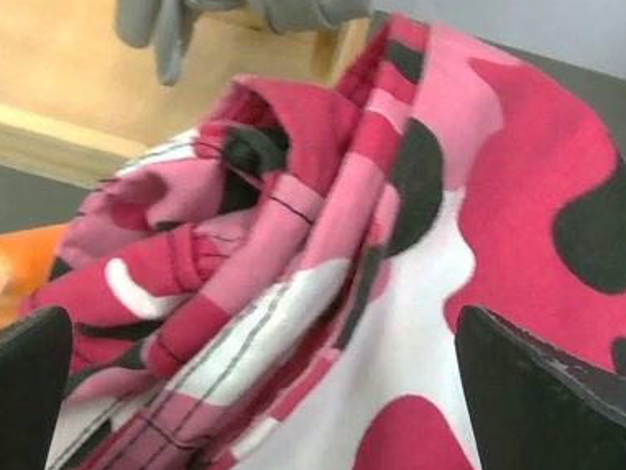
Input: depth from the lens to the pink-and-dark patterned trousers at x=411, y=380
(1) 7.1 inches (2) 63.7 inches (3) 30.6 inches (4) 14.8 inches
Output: (1) 7.1 inches
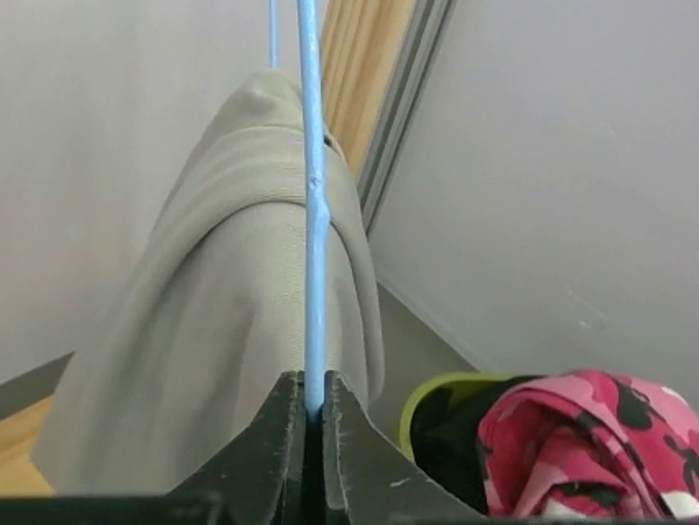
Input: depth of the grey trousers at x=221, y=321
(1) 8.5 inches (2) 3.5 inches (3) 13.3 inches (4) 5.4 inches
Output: (1) 8.5 inches
